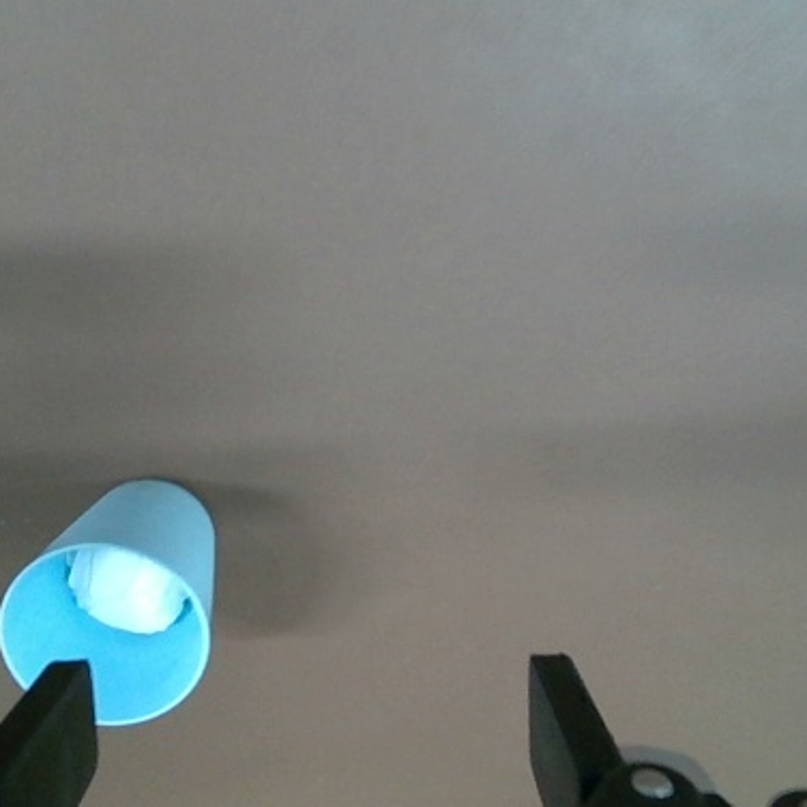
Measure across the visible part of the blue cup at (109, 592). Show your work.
Actual span ~ 7.4 cm
Edges: (55, 538), (198, 681)
Span in pixels = sqrt((198 - 55)**2 + (681 - 538)**2) = 202 px
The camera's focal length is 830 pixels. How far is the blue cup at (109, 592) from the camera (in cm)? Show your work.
Depth = focal length * actual span / span in pixels = 830 * 7.4 / 202 = 30.4 cm
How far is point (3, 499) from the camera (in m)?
0.370
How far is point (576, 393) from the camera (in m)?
0.362
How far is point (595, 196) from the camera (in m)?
0.338
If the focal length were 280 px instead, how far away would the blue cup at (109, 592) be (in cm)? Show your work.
Depth = focal length * actual span / span in pixels = 280 * 7.4 / 202 = 10.3 cm
